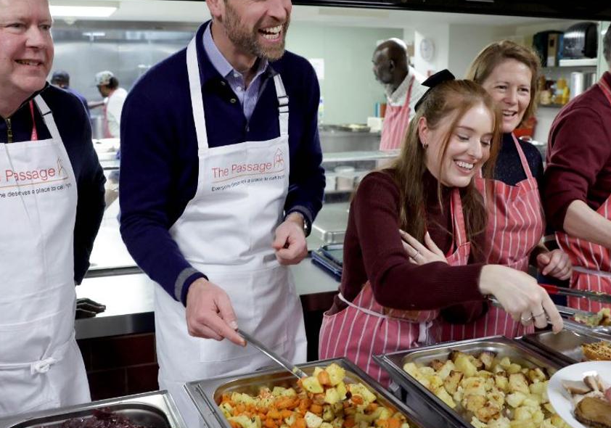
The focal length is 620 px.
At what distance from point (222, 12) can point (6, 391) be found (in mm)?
1069

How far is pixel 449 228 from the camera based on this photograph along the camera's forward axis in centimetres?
181

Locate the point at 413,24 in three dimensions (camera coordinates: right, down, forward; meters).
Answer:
(1.09, -1.91, 6.26)

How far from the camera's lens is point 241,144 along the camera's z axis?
168 centimetres

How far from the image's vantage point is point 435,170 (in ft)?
5.77

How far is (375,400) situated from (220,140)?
0.78 metres

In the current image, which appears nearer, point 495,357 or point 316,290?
point 495,357

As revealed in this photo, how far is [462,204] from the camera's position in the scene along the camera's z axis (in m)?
1.85

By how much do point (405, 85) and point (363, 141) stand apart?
2.44 meters

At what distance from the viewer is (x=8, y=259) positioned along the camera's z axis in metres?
1.41

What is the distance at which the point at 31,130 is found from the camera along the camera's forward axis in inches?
58.1

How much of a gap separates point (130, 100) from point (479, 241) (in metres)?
1.09

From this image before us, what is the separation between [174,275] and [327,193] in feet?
5.95

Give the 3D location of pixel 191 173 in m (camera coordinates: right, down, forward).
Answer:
(-0.31, -0.11, 1.69)

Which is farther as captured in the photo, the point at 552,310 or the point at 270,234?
the point at 270,234

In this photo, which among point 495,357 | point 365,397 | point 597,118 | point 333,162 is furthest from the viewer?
point 333,162

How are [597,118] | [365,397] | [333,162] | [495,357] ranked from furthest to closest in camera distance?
[333,162]
[597,118]
[495,357]
[365,397]

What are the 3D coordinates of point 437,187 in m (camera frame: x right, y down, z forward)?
(0.37, -0.08, 1.79)

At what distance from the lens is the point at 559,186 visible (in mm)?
2129

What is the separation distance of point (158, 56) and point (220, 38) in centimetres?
412

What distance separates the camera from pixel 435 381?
1.41 m

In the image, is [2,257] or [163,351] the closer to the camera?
[2,257]

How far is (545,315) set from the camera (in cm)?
135
